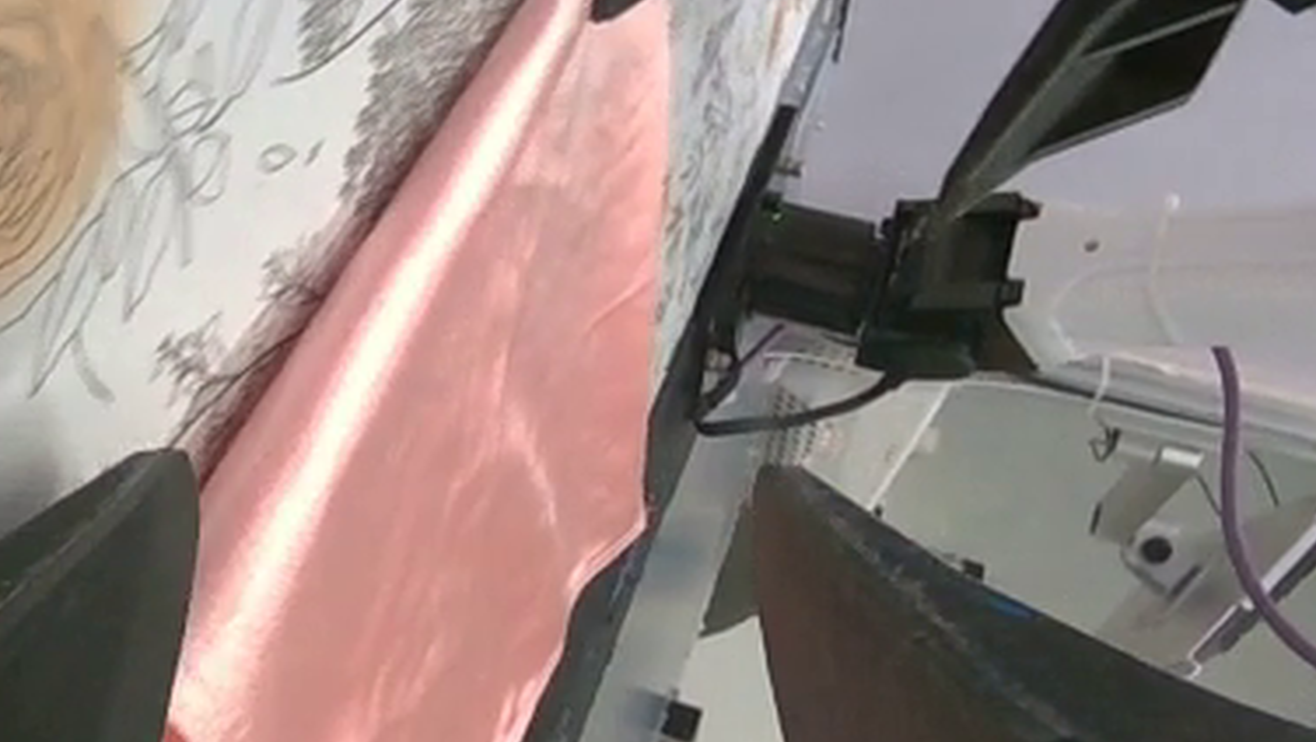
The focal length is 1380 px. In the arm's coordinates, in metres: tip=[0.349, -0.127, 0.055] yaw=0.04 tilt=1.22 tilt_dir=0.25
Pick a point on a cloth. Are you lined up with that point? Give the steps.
Cloth: at (418, 505)
Where the gripper would land, going straight down: (132, 402)
Offset right in the picture ≈ 0.074 m
Offset up in the picture ≈ -0.088 m
Picture right, in the arm's axes = (cos(yaw), sin(yaw)) = (cos(0.04), sin(0.04)) = (0.999, 0.040)
Picture up, in the arm's axes = (-sin(yaw), cos(yaw)) = (-0.040, 0.999)
Move = offset right × picture right + offset up × picture up = 0.074 × (0.999, 0.040) + (-0.088) × (-0.040, 0.999) = (0.077, -0.085) m
Goal = tip + move = (0.349, -0.127) + (0.077, -0.085) = (0.426, -0.212) m
Length of the move = √(0.077² + (-0.085)²) = 0.115 m
Lined up (within 0.02 m)? 0.115 ≥ 0.02, so no
